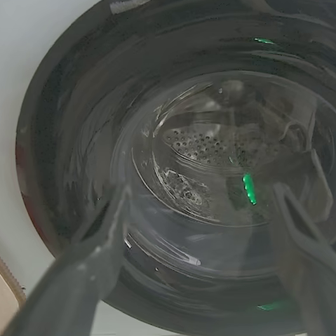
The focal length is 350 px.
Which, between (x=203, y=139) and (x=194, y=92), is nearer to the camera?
(x=194, y=92)

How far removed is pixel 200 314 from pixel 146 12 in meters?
0.409

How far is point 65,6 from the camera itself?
338 millimetres

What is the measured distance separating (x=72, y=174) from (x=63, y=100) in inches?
3.77

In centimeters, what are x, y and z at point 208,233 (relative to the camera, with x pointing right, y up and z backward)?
(6.0, -9.9, -51.3)

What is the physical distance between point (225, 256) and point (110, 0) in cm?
36.5

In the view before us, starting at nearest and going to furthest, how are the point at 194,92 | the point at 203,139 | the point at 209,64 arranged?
1. the point at 209,64
2. the point at 194,92
3. the point at 203,139

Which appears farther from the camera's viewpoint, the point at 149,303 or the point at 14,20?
the point at 149,303

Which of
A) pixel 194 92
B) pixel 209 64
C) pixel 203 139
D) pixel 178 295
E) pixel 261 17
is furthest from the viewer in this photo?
pixel 178 295

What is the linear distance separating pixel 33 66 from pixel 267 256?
38.0cm

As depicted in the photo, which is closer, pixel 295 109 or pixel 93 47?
pixel 93 47

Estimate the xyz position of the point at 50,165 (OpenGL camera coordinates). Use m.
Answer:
(-0.134, 0.002, -0.411)

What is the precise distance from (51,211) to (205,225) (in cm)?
21.2

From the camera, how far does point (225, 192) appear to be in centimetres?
47.6

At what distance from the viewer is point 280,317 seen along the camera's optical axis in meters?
0.471

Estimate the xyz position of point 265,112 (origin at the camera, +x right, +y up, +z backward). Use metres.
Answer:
(0.113, 0.065, -0.395)

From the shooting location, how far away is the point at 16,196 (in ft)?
1.605

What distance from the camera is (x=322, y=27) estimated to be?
0.933 feet

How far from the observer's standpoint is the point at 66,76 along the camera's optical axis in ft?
1.129

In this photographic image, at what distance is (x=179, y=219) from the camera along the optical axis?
0.506m

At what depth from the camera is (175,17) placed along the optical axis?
0.300m

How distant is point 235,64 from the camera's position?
1.091ft

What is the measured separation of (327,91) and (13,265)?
1.743 ft
